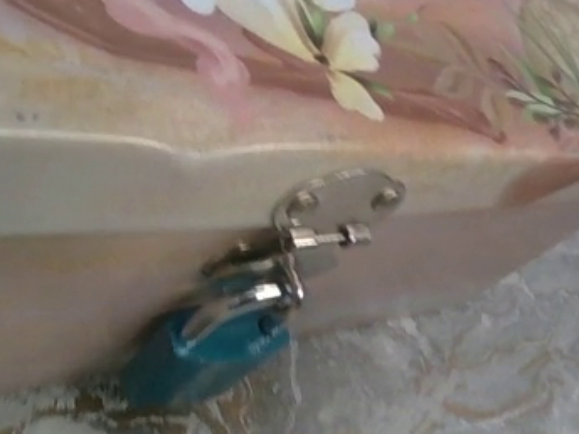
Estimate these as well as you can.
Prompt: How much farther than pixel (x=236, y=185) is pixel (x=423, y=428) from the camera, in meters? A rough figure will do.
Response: 0.09

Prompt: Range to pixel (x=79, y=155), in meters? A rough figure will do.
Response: 0.07

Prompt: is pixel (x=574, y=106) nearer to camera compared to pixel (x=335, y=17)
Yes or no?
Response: No.

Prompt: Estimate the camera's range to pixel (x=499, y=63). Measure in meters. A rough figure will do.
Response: 0.13

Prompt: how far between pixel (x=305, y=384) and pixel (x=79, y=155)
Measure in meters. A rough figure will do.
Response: 0.11

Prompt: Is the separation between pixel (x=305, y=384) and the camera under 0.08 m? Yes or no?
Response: No.

